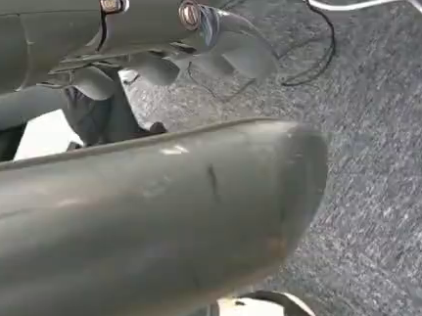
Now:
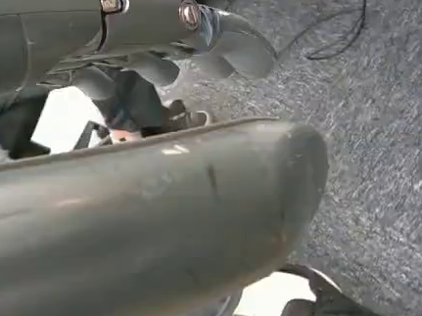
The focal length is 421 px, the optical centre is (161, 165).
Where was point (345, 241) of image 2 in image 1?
[319, 266]
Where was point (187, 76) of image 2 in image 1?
[166, 98]
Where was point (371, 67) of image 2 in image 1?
[342, 95]
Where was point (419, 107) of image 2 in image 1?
[387, 134]
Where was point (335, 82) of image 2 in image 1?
[308, 108]
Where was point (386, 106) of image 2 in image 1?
[356, 133]
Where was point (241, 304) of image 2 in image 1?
out of view
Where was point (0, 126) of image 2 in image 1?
out of view
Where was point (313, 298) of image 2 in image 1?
out of view
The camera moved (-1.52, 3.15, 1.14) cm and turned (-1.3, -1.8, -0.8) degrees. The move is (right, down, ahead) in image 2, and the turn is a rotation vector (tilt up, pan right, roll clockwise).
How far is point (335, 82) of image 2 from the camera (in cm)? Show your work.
Match in image 1: (308, 108)
Lens distortion: small
Without the rotation = (308, 108) rotated by (1.3, 1.8, 0.8) degrees = (324, 100)
Parallax in y = 100 - 82 = 18 px
Pixels from centre = 100 - 165 = -65 px
Depth = (focal length · move down - pixels from centre · move ahead) / parallax = (421 · 3.15 - (-65) · 1.14) / 18 = (1326.15 - (-74.1)) / 18 = 1400.25 / 18 = 77.8 cm
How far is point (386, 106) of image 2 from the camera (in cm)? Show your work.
Match in image 1: (356, 133)
Lens distortion: small
Without the rotation = (356, 133) rotated by (1.3, 1.8, 0.8) degrees = (373, 126)
Parallax in y = 126 - 106 = 20 px
Pixels from centre = 126 - 165 = -39 px
Depth = (focal length · move down - pixels from centre · move ahead) / parallax = (421 · 3.15 - (-39) · 1.14) / 20 = (1326.15 - (-44.46)) / 20 = 1370.61 / 20 = 68.5 cm
